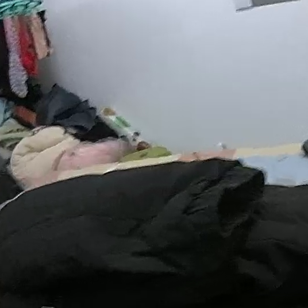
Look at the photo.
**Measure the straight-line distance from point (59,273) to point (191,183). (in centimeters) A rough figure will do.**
Just about 15 cm.

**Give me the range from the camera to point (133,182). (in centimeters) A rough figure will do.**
Approximately 34 cm.

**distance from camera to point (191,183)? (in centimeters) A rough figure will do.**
I'd say 32 cm.

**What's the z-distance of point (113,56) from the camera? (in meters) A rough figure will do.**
Looks like 2.01 m.

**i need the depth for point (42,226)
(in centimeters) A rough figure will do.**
I'd say 35 cm.

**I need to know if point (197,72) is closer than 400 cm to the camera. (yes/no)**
yes

